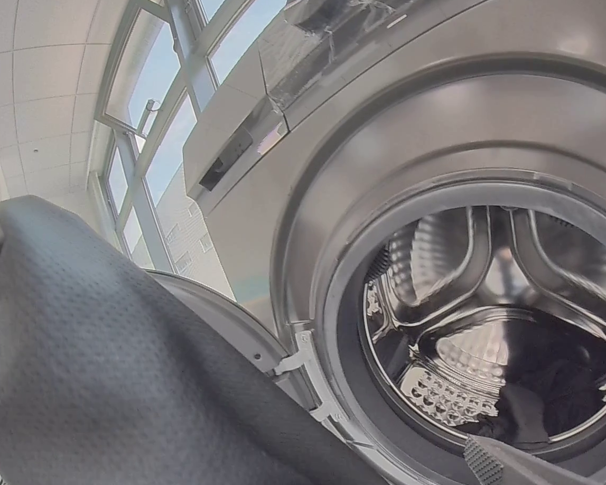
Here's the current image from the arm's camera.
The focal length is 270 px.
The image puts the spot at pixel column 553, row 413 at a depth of 238 mm.
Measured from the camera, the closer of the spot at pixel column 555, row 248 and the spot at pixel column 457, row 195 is the spot at pixel column 457, row 195.
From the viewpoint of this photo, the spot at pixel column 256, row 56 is 252 mm away.
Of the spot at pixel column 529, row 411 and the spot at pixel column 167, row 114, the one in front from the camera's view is the spot at pixel column 529, row 411.
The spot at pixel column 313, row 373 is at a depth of 307 mm.
